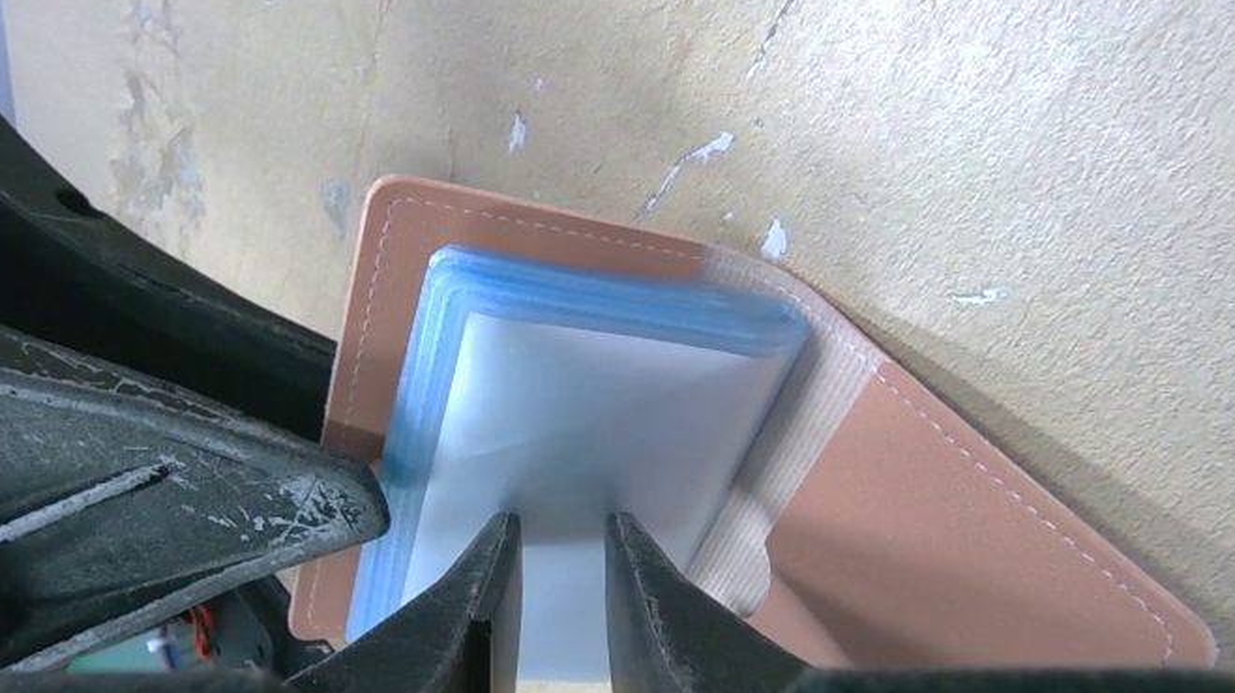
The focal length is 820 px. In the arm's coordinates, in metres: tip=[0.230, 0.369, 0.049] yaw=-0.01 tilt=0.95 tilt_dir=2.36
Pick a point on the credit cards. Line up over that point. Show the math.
Credit cards: pixel (585, 405)
Going straight down, the gripper lands at: (566, 525)
Offset right in the picture ≈ 0.006 m
Offset up in the picture ≈ 0.024 m
Picture right, in the arm's axes = (cos(yaw), sin(yaw)) = (cos(-0.01), sin(-0.01)) = (1.000, -0.010)
Picture up, in the arm's axes = (-sin(yaw), cos(yaw)) = (0.010, 1.000)
Move = offset right * picture right + offset up * picture up = 0.006 * (1.000, -0.010) + 0.024 * (0.010, 1.000) = (0.006, 0.024) m
New position = tip + move = (0.230, 0.369) + (0.006, 0.024) = (0.236, 0.393) m
Length of the move = sqrt(0.006^2 + 0.024^2) = 0.025 m
Lined up before moving (within 0.02 m)? 0.025 >= 0.02, so no
